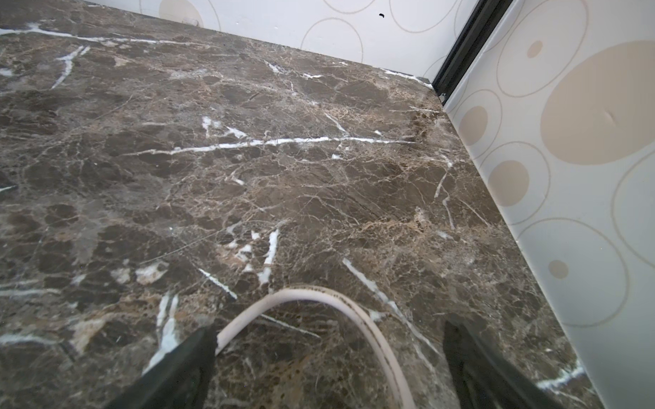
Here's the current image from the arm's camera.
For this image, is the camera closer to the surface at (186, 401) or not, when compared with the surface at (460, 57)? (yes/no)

Yes.

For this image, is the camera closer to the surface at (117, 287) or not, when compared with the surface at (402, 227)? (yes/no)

Yes.

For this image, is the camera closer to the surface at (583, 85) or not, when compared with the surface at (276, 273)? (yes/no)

No.

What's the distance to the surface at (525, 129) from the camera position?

11.6 inches.

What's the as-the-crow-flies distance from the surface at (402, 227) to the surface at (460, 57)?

13.0 inches.

